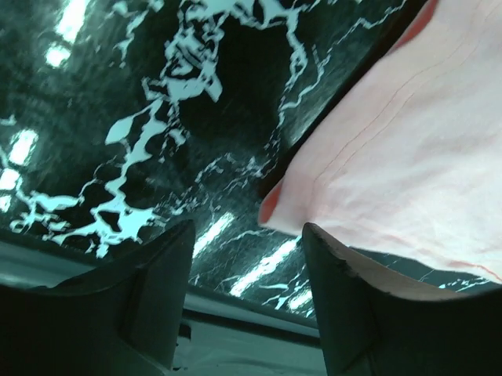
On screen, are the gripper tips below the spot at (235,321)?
No.

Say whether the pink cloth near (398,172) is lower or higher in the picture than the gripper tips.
In the picture, the pink cloth near (398,172) appears higher than the gripper tips.

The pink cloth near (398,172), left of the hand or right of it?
right

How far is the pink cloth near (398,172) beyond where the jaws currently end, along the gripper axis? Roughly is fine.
About 3 cm, forward only.

